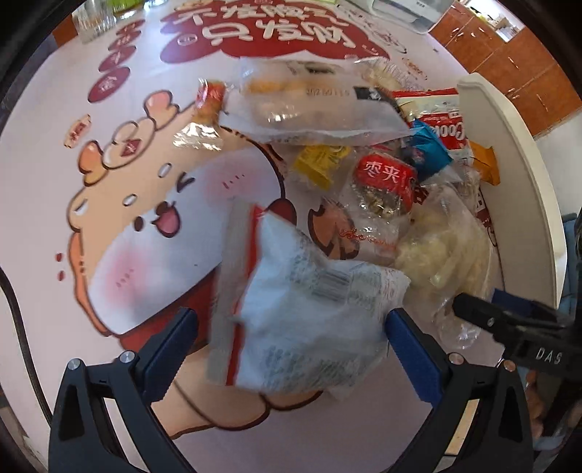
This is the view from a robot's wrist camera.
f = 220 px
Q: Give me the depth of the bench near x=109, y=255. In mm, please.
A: 112 mm, roughly.
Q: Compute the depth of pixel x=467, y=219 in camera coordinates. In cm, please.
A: Around 12.6 cm.
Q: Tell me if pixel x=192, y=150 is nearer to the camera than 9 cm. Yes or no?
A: No
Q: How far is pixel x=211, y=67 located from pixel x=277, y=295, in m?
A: About 0.214 m.
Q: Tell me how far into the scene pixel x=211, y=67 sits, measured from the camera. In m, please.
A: Around 0.154 m.
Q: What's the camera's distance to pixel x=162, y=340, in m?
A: Pixel x=162, y=340 sits about 0.076 m away.
